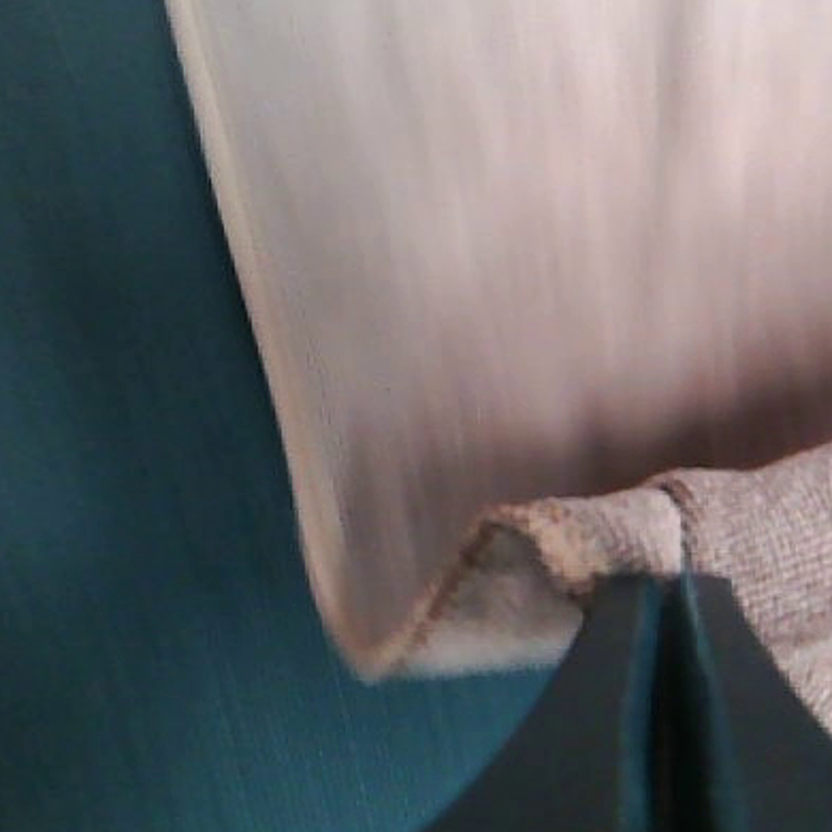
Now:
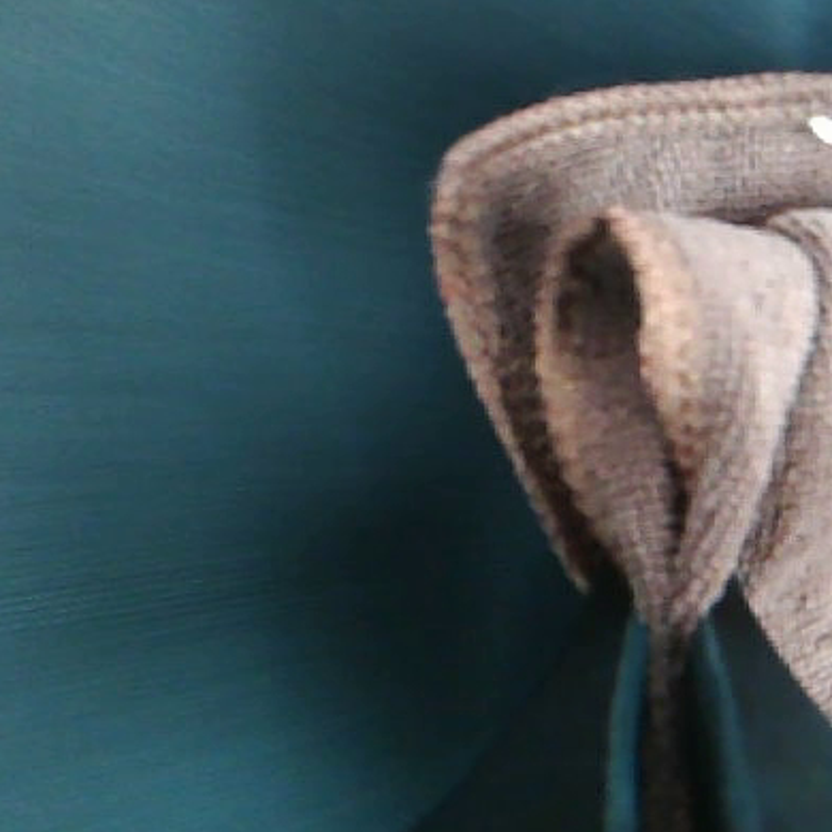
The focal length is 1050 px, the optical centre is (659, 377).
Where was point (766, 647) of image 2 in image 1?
on the gripper
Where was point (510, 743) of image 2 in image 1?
on the gripper
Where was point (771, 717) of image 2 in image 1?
on the gripper
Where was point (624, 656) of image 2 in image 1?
on the gripper
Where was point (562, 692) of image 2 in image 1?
on the gripper
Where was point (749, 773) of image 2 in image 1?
on the gripper
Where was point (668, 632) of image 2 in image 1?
on the gripper
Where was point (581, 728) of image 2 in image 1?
on the gripper
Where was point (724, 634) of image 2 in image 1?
on the gripper
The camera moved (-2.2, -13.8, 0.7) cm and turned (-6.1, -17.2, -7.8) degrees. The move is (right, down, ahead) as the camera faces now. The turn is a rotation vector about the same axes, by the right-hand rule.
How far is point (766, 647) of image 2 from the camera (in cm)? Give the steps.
In image 1: it moves with the camera, so can't triangulate
Estimated depth ≈ 9.8 cm
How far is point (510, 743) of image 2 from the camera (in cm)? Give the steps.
In image 1: it moves with the camera, so can't triangulate
Estimated depth ≈ 8.3 cm
